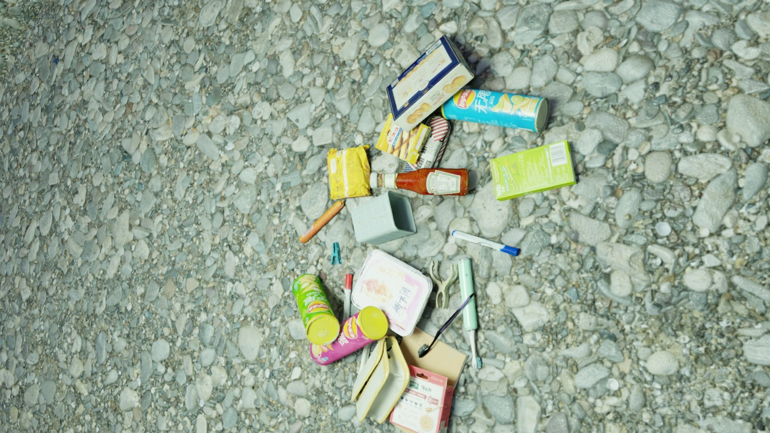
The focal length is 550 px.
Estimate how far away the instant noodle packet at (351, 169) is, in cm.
130.8
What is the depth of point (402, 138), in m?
1.206
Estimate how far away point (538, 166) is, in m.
1.072
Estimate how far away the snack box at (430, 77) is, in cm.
117.8
